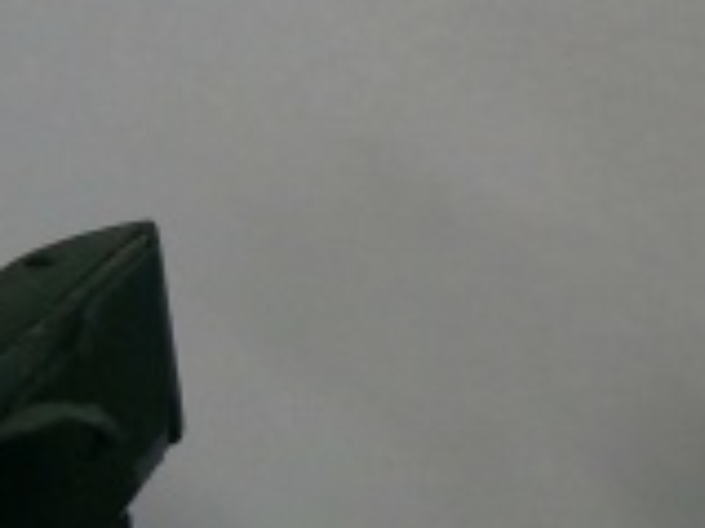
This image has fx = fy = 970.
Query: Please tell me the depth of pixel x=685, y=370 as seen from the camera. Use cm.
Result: 15.1 cm.
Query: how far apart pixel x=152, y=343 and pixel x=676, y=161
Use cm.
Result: 10.7 cm.
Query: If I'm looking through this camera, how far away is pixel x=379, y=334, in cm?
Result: 16.7 cm.
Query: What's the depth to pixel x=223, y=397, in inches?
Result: 6.7 in.
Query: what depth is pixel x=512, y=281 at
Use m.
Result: 0.164 m.
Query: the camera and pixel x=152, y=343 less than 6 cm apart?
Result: No.
